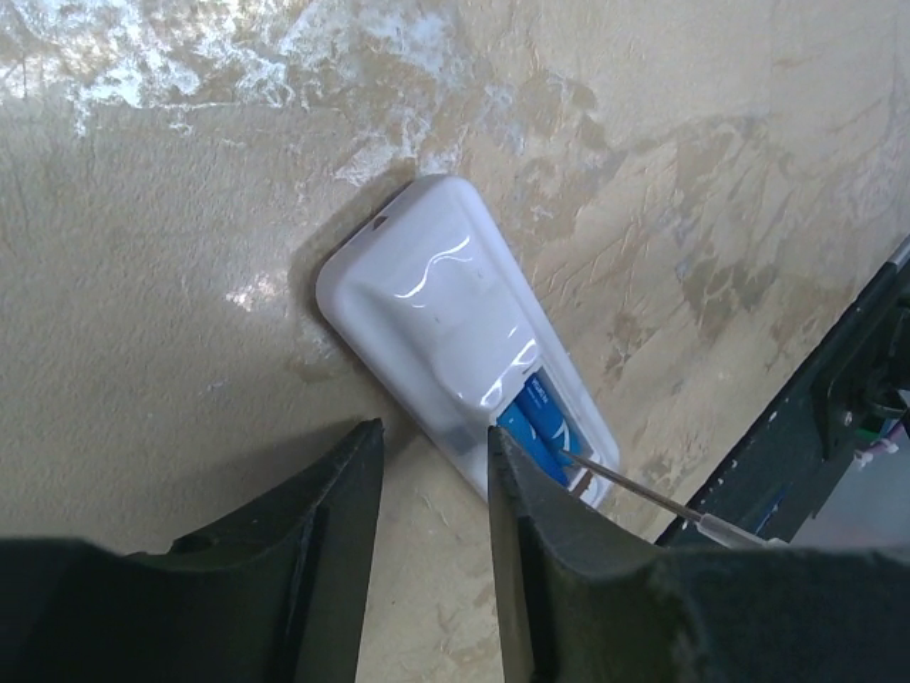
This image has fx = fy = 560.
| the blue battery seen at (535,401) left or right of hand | right |
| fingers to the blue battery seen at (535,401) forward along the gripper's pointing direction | 0.6 inches |
